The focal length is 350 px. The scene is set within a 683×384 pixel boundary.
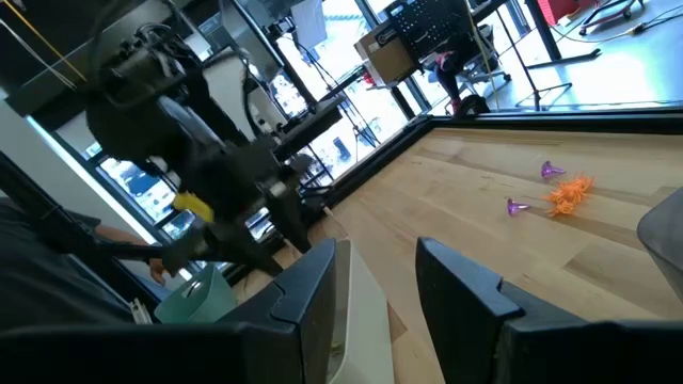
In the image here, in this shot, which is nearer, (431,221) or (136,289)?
(431,221)

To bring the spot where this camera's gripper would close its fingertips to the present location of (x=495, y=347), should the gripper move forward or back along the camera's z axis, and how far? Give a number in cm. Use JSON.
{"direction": "back", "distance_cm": 4.9}

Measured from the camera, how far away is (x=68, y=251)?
652 millimetres

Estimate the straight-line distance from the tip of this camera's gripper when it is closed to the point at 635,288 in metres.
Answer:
0.24

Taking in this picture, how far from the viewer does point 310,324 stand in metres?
0.07

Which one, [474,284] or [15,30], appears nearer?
[474,284]

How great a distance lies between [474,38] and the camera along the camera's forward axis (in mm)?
2364

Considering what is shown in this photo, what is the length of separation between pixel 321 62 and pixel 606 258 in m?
3.52

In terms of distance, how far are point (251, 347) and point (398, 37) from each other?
251.1cm

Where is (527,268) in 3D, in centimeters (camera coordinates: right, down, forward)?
(16.2, 6.9, 31.1)

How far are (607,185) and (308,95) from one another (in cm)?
120.4

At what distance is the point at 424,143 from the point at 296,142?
0.55 metres

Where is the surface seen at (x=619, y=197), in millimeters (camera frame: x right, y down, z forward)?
(246, 5, 311)

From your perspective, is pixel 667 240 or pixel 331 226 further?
pixel 331 226

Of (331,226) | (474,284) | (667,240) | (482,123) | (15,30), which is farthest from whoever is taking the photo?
(15,30)

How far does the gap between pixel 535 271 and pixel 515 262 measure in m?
0.02

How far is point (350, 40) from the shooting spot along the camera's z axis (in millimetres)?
3484

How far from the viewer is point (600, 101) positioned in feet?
6.89

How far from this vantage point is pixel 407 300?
0.37m

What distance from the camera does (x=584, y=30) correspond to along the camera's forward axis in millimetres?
3150

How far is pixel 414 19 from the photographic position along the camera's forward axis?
225.6cm

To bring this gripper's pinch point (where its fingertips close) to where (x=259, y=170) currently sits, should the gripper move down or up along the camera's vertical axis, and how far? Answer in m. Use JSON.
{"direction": "up", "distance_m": 0.039}

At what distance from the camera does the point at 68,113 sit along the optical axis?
3322 millimetres

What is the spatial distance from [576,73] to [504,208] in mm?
2877

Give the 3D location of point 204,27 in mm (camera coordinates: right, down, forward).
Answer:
(-1430, -1644, 3414)

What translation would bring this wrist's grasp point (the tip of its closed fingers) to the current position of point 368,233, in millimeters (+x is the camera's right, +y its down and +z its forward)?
(23, 47, 453)

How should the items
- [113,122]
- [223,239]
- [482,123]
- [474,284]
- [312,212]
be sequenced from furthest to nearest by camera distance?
[312,212] → [482,123] → [223,239] → [113,122] → [474,284]
